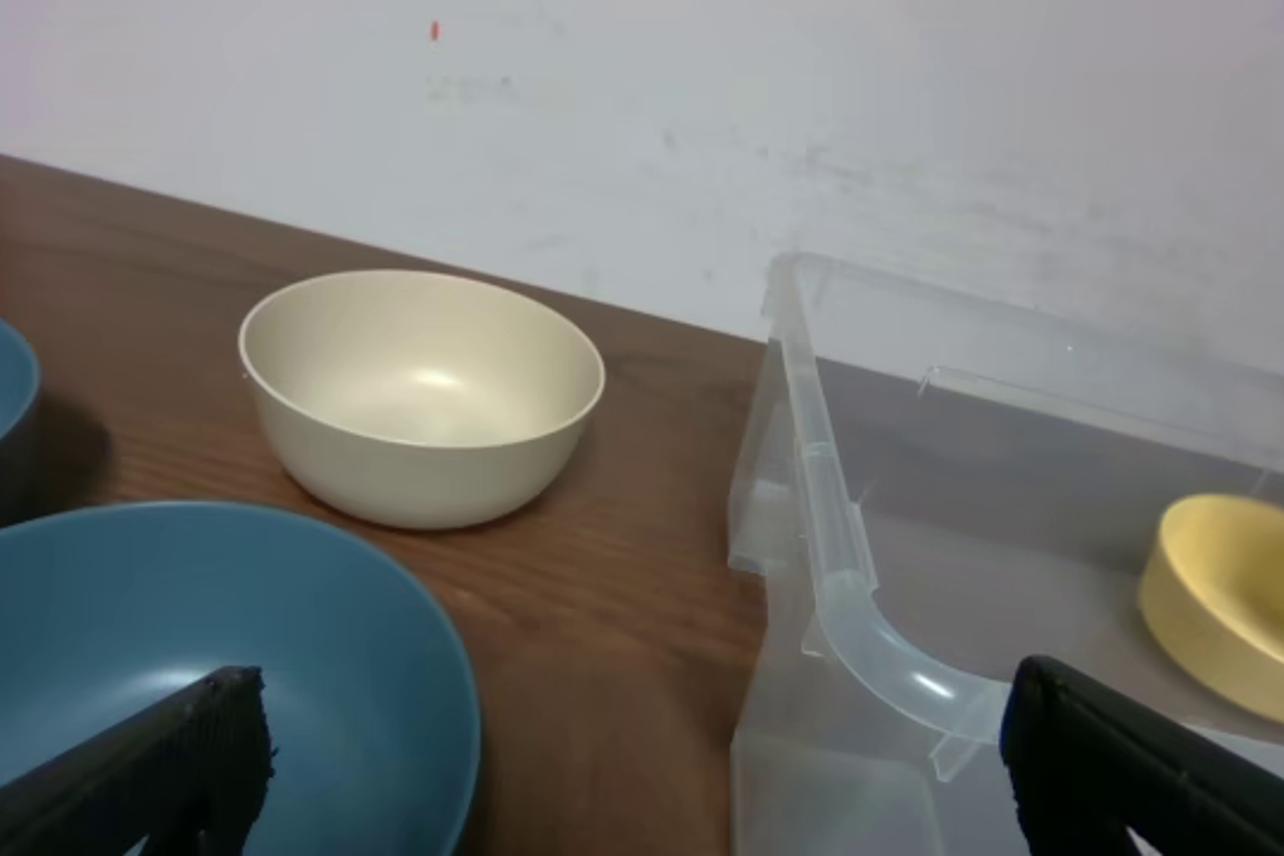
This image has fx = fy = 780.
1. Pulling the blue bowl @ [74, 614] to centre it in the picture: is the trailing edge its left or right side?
Left
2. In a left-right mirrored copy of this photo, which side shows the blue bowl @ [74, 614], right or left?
Right
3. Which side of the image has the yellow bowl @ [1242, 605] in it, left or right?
Right
